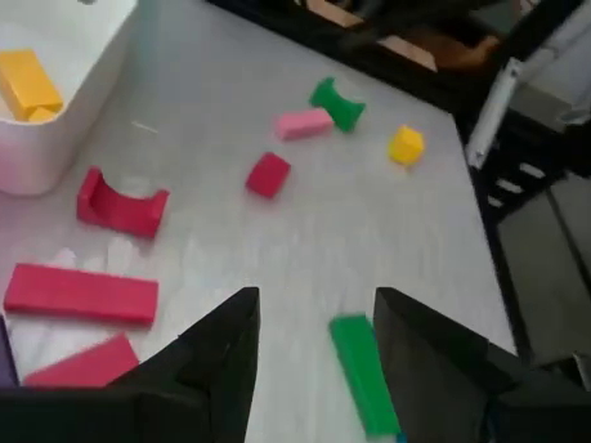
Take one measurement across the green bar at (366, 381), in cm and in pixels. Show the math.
True span ≈ 9.0 cm
Opposite edges: (346, 315), (382, 435)
Span in the image = √((382 - 346)² + (435 - 315)²) = 125 px
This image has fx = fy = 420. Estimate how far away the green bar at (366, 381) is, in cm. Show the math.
Depth = focal length × true span / span in the image = 420 × 9.0 / 125 = 30.2 cm
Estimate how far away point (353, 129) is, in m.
0.513
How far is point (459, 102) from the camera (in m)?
0.619
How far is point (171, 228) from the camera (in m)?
0.338
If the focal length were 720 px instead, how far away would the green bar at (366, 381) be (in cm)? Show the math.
Depth = focal length × true span / span in the image = 720 × 9.0 / 125 = 51.8 cm
